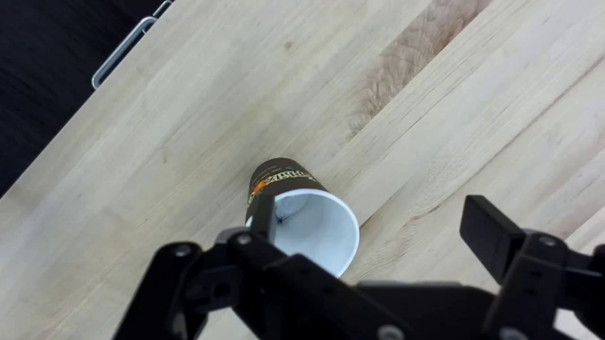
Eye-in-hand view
- What's the z-distance of the spot at pixel (477,18) from the camera?
A) 332mm
B) 728mm
- A
- Which is closest to the camera between the cup near (283,176) and the spot at pixel (582,165)?
A) the spot at pixel (582,165)
B) the cup near (283,176)
- B
- Quick one: depth of the spot at pixel (350,22)?
A) 306mm
B) 667mm
- A
- Which one is closer to the lens, the spot at pixel (263,196) or the spot at pixel (314,255), in this image?
A) the spot at pixel (263,196)
B) the spot at pixel (314,255)
- A
